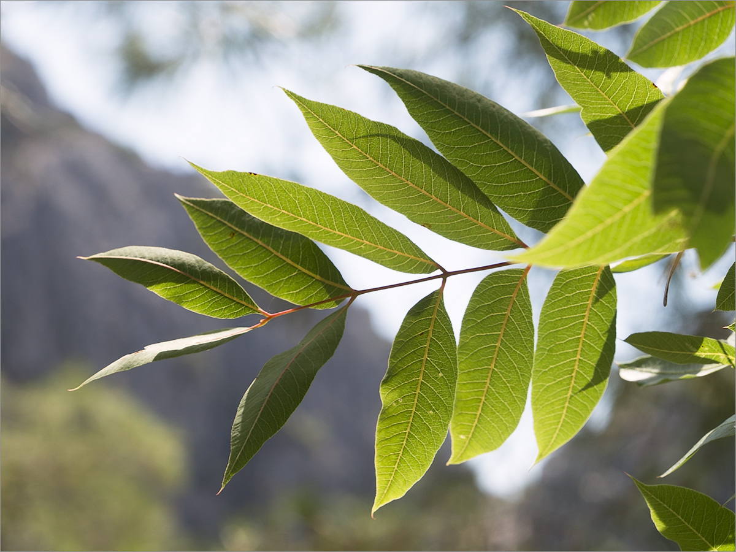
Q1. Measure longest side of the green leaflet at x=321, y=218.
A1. about 0.069 m

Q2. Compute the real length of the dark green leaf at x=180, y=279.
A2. about 0.050 m

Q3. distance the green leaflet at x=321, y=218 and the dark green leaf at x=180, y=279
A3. about 0.042 m

